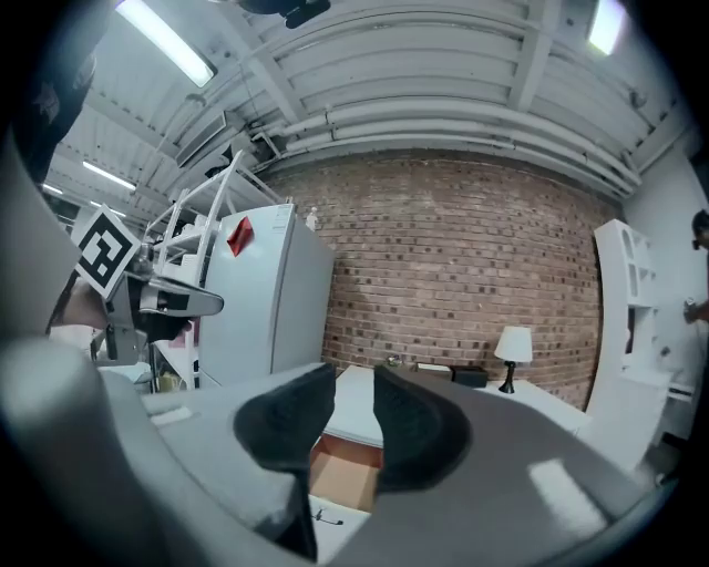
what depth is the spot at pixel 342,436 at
The depth of the spot at pixel 342,436 is 49.7 centimeters.
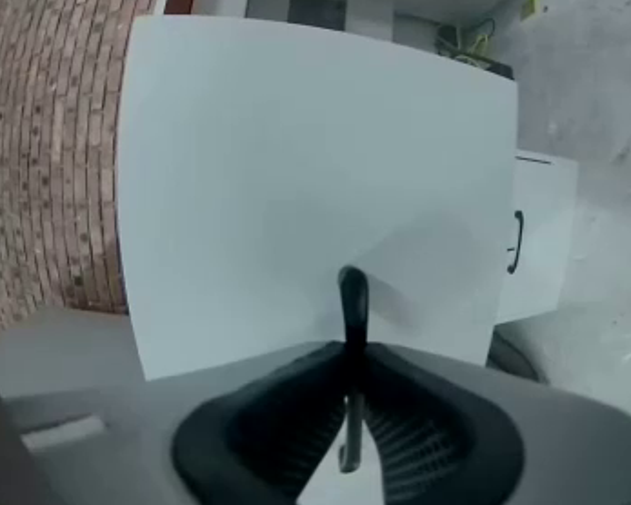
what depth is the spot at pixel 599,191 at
The depth of the spot at pixel 599,191 is 35.8 centimeters.
